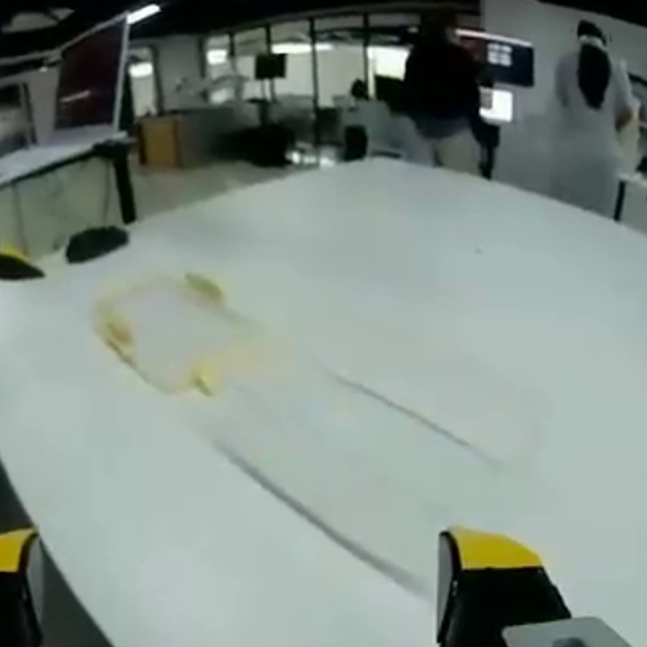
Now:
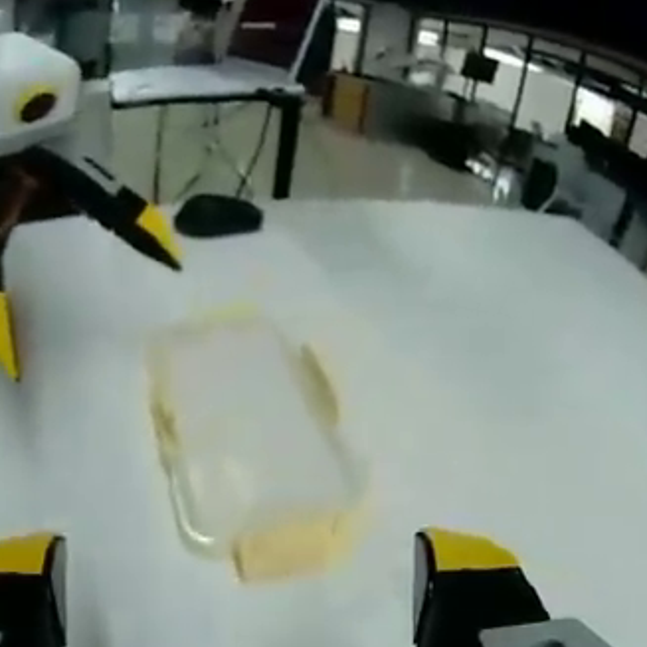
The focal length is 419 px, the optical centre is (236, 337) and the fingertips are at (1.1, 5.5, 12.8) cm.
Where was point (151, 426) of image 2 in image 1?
[107, 346]
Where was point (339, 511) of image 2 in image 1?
[248, 345]
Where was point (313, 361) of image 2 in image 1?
[198, 279]
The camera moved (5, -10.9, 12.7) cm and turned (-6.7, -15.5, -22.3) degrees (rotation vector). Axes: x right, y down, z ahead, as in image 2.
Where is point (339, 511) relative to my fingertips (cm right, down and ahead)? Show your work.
Same point in image 1: (248, 345)
Lens distortion: too large to triangulate
Depth ≈ 21.6 cm
Right of the camera ≈ 5.8 cm
Down from the camera ≈ 9.8 cm
From the fingertips = (right, down, depth) − fingertips = (5.8, 9.8, 21.6) − (1.1, 5.5, 12.8) = (4.7, 4.3, 8.8) cm
Between the fingers? no
